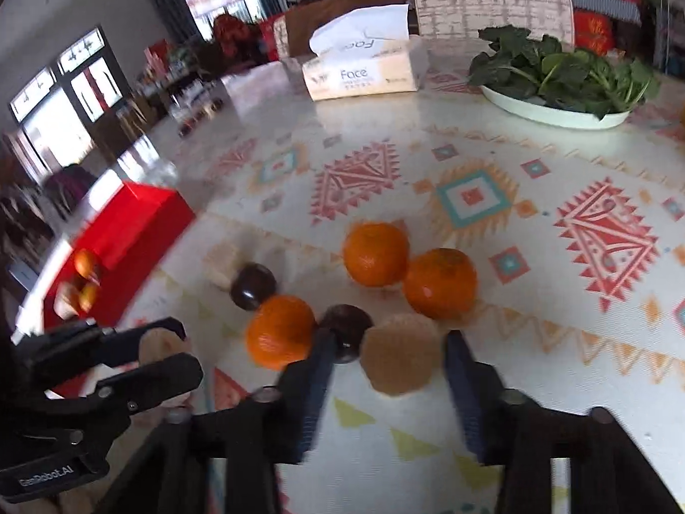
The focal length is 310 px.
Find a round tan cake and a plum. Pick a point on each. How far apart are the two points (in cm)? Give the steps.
Round tan cake: at (402, 352), depth ≈ 11.1 cm
Plum: at (347, 330), depth ≈ 12.6 cm
Offset across the image ≈ 2.3 cm
Depth offset = 12.6 − 11.1 = 1.5 cm
Total distance = √(offset across the image² + depth offset²) = √(2.3² + 1.5²) = 2.7 cm
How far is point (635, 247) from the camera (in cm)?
13.7
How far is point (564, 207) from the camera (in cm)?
16.8
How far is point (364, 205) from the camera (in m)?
0.206
